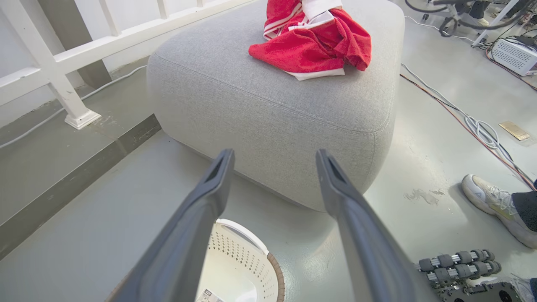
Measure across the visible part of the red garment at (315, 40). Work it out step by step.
True span ≈ 17.5 cm
Opposite edges: (269, 40), (370, 40)
Apparent span = 370 − 269 = 101 px
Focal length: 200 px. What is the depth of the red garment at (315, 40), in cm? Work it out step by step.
Distance = focal length × true span ÷ apparent span = 200 × 17.5 ÷ 101 = 34.7 cm
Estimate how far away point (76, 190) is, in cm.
51.0
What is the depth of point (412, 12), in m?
2.266
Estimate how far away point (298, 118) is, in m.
0.345
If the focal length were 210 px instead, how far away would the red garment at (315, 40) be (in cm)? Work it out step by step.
Distance = focal length × true span ÷ apparent span = 210 × 17.5 ÷ 101 = 36.4 cm
